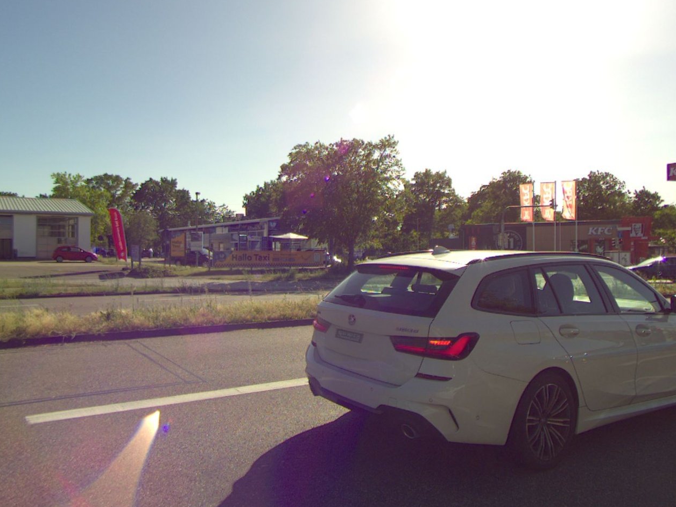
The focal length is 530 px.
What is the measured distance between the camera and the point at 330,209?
33.0 meters

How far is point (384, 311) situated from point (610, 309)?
2.03 meters

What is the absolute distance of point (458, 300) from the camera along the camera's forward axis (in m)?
3.64

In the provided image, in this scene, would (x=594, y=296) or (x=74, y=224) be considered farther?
(x=74, y=224)

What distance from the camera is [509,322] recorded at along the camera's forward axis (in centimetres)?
374

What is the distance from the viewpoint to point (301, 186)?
34431mm

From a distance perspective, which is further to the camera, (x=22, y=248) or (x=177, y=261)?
(x=22, y=248)

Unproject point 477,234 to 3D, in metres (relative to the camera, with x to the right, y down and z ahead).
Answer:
(20.16, -2.73, 80.29)

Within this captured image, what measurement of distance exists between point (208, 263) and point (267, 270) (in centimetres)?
437

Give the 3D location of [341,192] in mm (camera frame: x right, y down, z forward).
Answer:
(167, -3698, 33514)

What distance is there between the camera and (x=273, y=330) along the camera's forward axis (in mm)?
8624

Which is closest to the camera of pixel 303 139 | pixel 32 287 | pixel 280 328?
pixel 280 328

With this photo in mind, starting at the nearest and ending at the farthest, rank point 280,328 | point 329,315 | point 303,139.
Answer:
point 329,315 → point 280,328 → point 303,139

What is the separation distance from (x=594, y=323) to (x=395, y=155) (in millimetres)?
29794

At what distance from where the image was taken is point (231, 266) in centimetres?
3332

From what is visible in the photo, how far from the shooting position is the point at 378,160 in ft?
107

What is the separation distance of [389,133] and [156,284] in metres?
18.1

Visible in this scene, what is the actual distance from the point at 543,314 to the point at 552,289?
394 millimetres

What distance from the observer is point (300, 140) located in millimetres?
31269

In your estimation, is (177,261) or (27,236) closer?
(177,261)

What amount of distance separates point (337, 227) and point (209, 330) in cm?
2218

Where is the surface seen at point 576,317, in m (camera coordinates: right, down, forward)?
(1.75, 0.45, 4.16)

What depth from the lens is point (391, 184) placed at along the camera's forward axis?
33.0 metres
